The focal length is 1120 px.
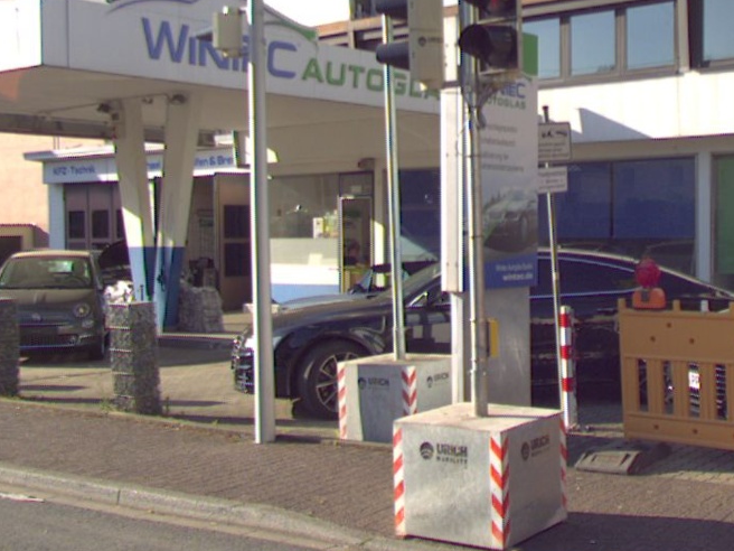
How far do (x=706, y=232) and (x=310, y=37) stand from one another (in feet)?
24.2

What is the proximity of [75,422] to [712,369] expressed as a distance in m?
5.83

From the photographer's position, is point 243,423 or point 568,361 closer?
point 568,361

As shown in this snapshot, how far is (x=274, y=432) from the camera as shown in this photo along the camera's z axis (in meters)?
8.76

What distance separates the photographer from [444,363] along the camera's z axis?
8.57 m

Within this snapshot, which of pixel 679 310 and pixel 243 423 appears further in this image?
pixel 243 423

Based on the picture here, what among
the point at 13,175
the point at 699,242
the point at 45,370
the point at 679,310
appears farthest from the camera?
the point at 13,175

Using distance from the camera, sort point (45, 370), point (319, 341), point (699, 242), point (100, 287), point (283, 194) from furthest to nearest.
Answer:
1. point (283, 194)
2. point (699, 242)
3. point (100, 287)
4. point (45, 370)
5. point (319, 341)

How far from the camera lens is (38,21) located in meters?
13.1

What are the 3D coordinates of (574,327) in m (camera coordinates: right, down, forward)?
(1.67, 0.41, 8.77)

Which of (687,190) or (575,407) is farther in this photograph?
(687,190)

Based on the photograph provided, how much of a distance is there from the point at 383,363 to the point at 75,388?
554 centimetres

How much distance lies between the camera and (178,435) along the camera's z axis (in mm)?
9412

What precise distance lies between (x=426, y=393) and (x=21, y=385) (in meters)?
6.06

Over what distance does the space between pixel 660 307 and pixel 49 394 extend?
7479 mm

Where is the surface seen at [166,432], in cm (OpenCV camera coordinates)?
(-164, 127, 954)

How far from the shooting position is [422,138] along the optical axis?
21631 mm

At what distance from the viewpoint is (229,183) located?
26.4m

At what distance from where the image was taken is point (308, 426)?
385 inches

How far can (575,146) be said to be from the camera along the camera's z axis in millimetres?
8767

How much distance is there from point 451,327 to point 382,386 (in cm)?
79

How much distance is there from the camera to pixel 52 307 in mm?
15662

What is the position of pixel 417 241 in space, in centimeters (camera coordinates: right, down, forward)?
(109, -68, 2277)
